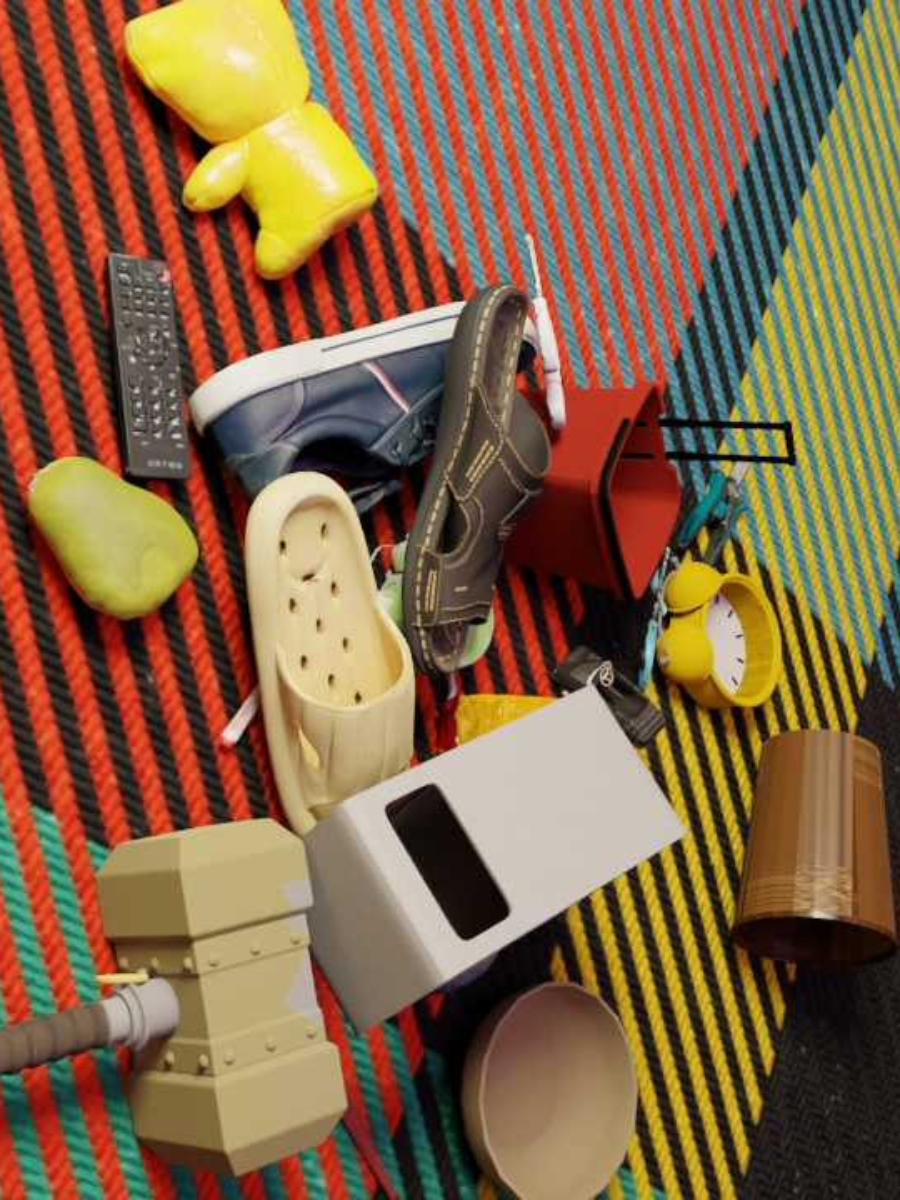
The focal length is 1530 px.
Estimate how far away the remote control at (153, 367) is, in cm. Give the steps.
Edge pixels: (138, 257), (159, 480)
Actual span parallel to the image plane: about 14.5 cm
Span in pixels = sqrt((159 - 138)^2 + (480 - 257)^2) = 224 px
Depth = focal length * actual span / span in pixels = 1530 * 14.5 / 224 = 99.0 cm
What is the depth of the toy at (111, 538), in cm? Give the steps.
Edge pixels: (46, 465), (168, 598)
Actual span parallel to the image plane: about 11.1 cm
Span in pixels = sqrt((168 - 46)^2 + (598 - 465)^2) = 180 px
Depth = focal length * actual span / span in pixels = 1530 * 11.1 / 180 = 94.3 cm
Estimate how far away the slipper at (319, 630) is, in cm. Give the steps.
Edge pixels: (289, 473), (356, 794)
Actual span parallel to the image plane: about 21.1 cm
Span in pixels = sqrt((356 - 289)^2 + (794 - 473)^2) = 328 px
Depth = focal length * actual span / span in pixels = 1530 * 21.1 / 328 = 98.4 cm
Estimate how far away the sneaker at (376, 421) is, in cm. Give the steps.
Edge pixels: (214, 452), (559, 359)
Actual span parallel to the image plane: about 25.0 cm
Span in pixels = sqrt((559 - 214)^2 + (452 - 359)^2) = 357 px
Depth = focal length * actual span / span in pixels = 1530 * 25.0 / 357 = 107.1 cm
